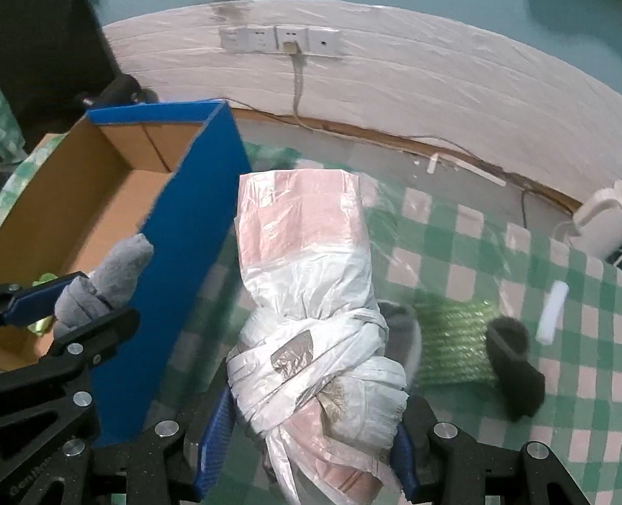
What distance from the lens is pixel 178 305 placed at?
0.849ft

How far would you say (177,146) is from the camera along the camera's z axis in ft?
1.09

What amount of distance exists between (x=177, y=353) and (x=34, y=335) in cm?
21.9

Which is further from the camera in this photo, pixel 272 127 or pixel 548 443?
pixel 272 127

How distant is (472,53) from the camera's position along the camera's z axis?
1.836 feet

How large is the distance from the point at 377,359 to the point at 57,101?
1.19m

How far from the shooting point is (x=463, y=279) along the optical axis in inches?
11.47

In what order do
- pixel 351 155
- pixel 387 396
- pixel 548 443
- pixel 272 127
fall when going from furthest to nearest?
pixel 272 127 → pixel 351 155 → pixel 548 443 → pixel 387 396

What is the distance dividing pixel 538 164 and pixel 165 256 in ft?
2.98

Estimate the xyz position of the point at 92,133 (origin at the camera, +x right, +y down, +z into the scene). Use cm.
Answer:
(-27.7, -16.2, 33.0)

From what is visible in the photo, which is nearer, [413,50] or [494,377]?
[494,377]

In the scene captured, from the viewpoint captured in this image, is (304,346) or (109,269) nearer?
(304,346)

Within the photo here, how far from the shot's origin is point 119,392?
195 millimetres

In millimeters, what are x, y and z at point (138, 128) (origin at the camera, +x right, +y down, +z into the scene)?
(-194, -146, 316)

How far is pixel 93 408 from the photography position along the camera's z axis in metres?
0.08

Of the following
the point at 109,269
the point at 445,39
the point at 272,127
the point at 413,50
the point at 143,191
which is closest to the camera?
the point at 109,269

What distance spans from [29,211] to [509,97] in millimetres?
913

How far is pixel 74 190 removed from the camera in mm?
328

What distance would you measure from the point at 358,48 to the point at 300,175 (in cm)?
73.2

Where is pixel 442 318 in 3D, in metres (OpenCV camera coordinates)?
(0.117, 0.056, 0.267)

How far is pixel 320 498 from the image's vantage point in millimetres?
77

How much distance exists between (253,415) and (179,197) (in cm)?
18.7

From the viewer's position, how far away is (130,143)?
1.134 ft
